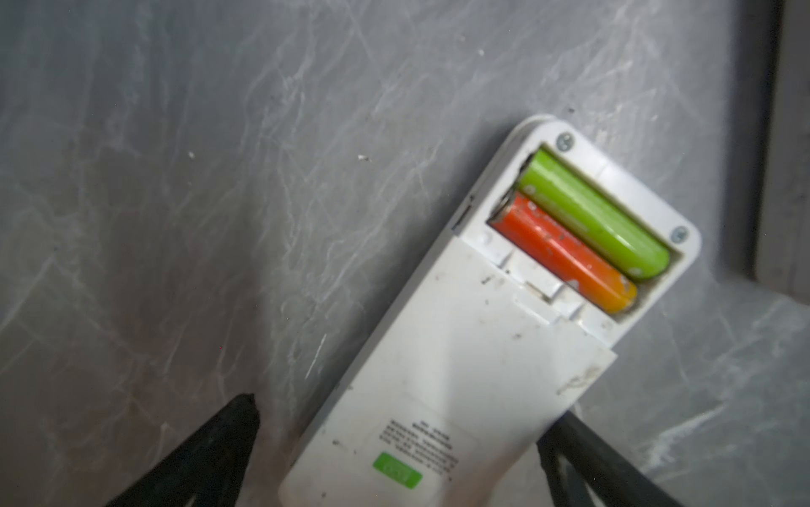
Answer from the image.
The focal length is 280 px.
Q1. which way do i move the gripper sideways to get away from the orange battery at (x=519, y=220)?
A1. left

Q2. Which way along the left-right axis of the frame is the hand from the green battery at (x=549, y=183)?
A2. left

